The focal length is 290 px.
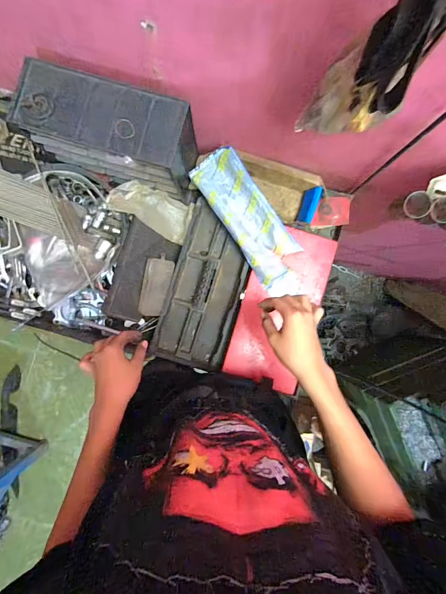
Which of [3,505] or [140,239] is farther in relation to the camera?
[3,505]

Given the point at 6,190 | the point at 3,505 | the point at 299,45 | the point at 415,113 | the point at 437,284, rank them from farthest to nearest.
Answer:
1. the point at 3,505
2. the point at 437,284
3. the point at 6,190
4. the point at 415,113
5. the point at 299,45

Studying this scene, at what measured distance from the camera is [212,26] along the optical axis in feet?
1.278

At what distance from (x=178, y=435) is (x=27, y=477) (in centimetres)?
154.9

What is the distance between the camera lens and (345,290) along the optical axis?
4.598 feet

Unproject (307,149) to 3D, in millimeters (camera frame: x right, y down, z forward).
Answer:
(170, -296, 577)

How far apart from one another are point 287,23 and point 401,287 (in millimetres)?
1359

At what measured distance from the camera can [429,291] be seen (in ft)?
4.086

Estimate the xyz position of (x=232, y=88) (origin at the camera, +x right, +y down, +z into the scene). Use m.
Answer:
(0.017, -0.353, 0.489)

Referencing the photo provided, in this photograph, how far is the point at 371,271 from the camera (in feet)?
4.568

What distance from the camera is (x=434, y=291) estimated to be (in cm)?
121.0

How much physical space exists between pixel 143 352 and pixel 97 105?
0.438 meters

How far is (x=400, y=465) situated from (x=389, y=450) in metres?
0.048

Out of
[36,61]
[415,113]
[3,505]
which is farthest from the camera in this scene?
[3,505]

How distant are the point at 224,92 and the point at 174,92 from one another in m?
0.096

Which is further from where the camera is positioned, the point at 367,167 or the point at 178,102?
the point at 367,167

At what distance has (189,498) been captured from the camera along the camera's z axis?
0.267 m

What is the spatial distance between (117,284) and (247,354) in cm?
33.1

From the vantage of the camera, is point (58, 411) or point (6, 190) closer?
point (6, 190)

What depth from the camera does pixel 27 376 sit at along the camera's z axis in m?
1.425

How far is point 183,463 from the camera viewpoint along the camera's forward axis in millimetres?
310

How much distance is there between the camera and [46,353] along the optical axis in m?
1.433

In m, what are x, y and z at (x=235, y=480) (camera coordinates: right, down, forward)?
(0.013, 0.193, 0.305)
